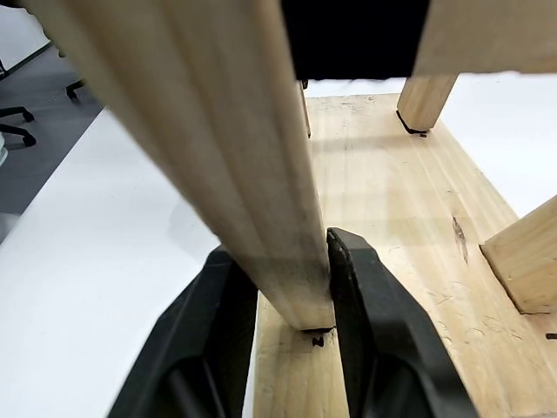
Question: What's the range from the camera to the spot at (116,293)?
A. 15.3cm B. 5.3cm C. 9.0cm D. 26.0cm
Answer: A

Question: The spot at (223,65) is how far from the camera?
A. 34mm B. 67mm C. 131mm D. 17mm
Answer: A

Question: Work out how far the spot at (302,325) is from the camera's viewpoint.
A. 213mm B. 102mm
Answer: B

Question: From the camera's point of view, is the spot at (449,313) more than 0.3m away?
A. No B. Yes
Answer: A

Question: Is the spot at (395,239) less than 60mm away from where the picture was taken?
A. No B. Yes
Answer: A

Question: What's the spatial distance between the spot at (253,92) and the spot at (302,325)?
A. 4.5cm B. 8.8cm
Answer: B

